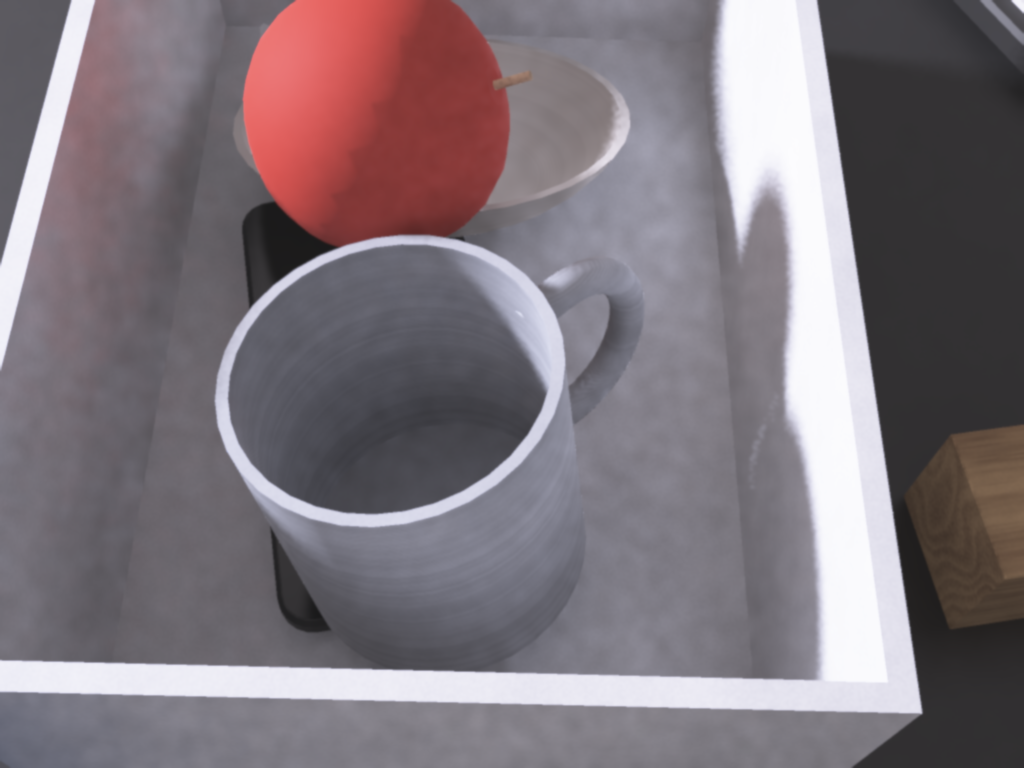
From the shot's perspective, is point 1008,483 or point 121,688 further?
point 1008,483

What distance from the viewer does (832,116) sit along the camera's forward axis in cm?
31.1

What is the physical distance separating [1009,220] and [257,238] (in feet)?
0.90

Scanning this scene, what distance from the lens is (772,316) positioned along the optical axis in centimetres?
34.7

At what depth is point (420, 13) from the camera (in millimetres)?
302

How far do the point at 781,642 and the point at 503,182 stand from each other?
0.19m

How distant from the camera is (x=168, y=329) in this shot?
406 mm

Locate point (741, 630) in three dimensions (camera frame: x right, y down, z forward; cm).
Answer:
(6.9, 7.4, 36.5)

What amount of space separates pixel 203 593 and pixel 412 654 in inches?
3.09

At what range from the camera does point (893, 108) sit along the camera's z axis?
1.549ft

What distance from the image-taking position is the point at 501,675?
238 mm

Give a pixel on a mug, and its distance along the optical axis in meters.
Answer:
(417,424), 0.377 meters

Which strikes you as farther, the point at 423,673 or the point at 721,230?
the point at 721,230

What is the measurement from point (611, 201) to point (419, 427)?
121 millimetres

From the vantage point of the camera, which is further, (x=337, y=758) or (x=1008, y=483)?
(x=1008, y=483)

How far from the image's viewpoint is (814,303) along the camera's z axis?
30.2 centimetres

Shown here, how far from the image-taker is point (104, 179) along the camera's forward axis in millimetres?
335

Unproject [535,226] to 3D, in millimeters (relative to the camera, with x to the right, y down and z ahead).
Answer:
(8, -57, 436)
